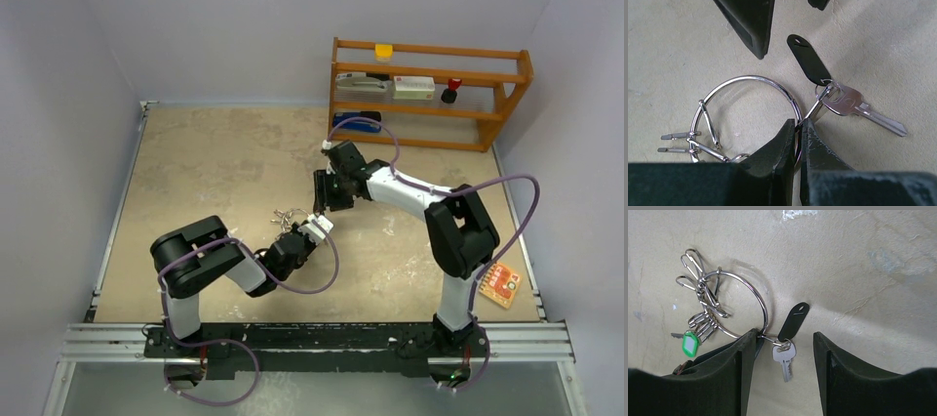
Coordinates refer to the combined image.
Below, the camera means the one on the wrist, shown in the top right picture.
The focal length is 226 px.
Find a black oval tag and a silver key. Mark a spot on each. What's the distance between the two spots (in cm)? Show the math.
Black oval tag: pixel (809, 61), depth ≈ 16.6 cm
Silver key: pixel (856, 107), depth ≈ 14.4 cm
Gap across the image ≈ 4.4 cm
Depth gap = 16.6 − 14.4 = 2.2 cm
Straight-line distance = √(gap across the image² + depth gap²) = √(4.4² + 2.2²) = 4.9 cm
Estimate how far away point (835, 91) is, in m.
0.15
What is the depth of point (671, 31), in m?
0.23
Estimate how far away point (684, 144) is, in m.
0.18
